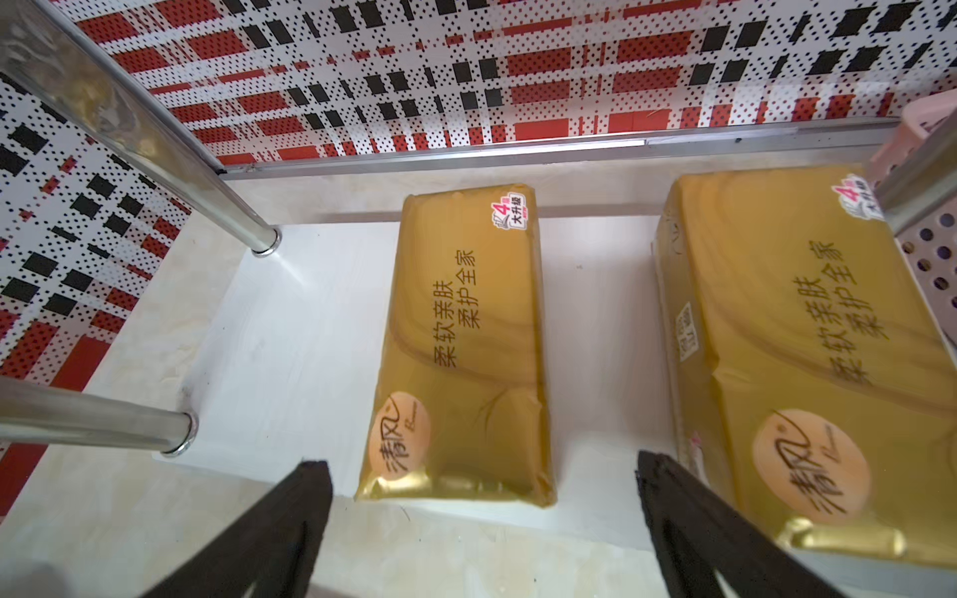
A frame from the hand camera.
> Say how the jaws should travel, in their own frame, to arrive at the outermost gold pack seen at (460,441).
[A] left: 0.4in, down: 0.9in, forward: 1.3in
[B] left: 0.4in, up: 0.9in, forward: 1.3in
[A] left: 0.4in, down: 0.9in, forward: 1.3in
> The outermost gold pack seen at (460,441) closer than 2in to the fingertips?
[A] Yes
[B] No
[A] Yes
